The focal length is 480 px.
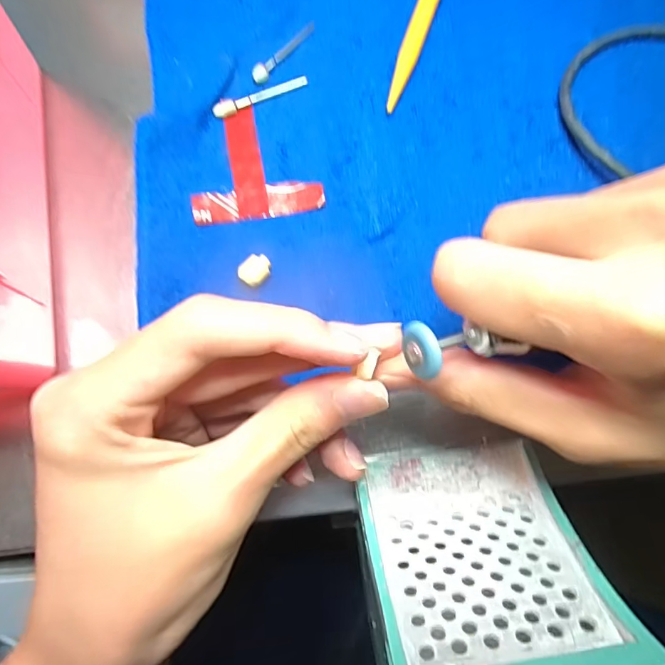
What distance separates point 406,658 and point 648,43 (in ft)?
0.947

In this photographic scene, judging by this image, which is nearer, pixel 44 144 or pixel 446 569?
pixel 446 569

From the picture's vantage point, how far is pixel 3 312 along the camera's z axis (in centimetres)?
17.2

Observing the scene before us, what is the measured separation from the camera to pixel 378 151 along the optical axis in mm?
224

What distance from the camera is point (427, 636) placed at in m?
0.148

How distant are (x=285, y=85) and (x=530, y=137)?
0.119 meters

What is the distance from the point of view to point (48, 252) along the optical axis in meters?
0.210

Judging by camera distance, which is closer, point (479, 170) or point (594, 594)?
point (594, 594)

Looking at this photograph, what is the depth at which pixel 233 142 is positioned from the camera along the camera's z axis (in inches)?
8.73

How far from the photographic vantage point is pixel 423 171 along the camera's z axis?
0.223 m

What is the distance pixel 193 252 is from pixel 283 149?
64 mm

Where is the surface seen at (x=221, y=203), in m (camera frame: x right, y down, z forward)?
(-0.050, -0.058, 0.217)

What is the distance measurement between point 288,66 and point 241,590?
0.314 metres

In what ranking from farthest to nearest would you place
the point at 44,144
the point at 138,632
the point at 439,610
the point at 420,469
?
1. the point at 44,144
2. the point at 420,469
3. the point at 439,610
4. the point at 138,632

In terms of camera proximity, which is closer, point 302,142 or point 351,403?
point 351,403

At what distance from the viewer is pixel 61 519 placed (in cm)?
13.4

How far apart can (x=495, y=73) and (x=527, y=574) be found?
21.9 cm

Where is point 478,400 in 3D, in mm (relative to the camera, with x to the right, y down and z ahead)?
(42, 20, 138)

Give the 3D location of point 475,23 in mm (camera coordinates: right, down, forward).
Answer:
(70, -153, 237)

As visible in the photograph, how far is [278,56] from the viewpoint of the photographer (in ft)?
0.755

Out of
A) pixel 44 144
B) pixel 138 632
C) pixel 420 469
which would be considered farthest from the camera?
pixel 44 144

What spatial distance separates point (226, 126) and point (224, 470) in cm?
16.0

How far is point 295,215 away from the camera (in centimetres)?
21.8
